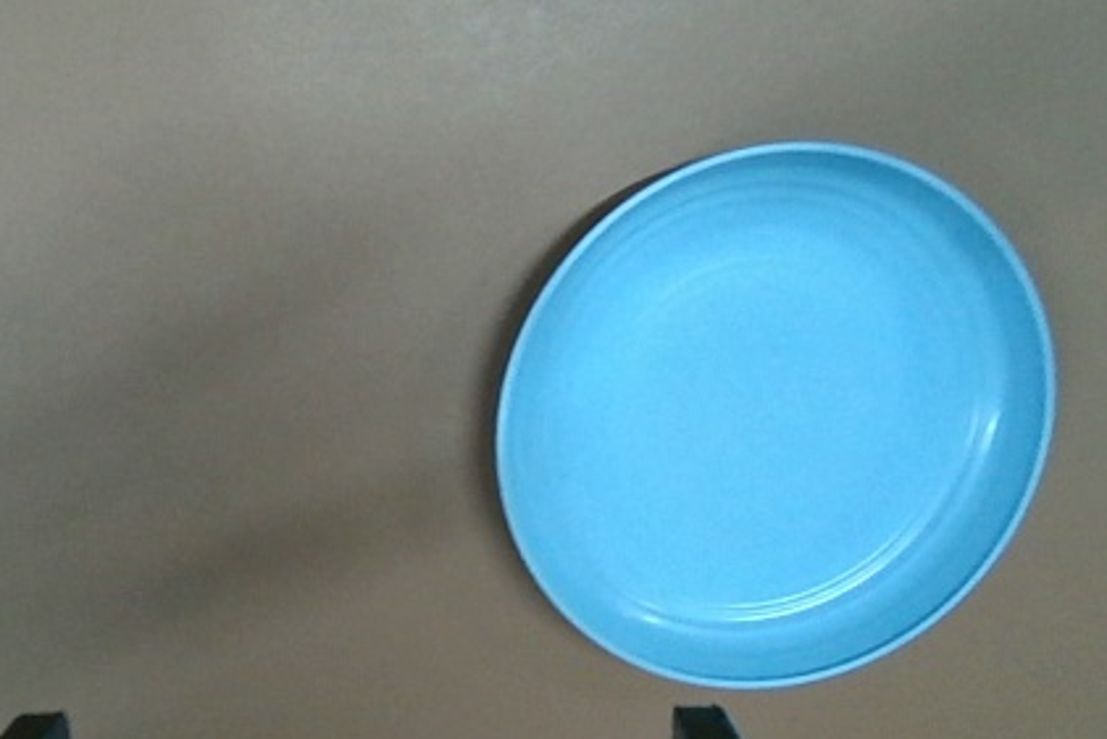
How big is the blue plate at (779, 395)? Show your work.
Actual span ≈ 19.5 cm
Edge pixels: (500, 414), (1053, 414)
Span in pixels = 1053 - 500 = 553 px
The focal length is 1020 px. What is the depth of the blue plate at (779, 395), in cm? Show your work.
Depth = focal length × actual span / span in pixels = 1020 × 19.5 / 553 = 36.0 cm
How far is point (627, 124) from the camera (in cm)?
34.7
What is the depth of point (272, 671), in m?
0.386
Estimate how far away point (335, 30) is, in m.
0.334
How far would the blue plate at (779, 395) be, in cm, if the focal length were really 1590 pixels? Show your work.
Depth = focal length × actual span / span in pixels = 1590 × 19.5 / 553 = 56.1 cm
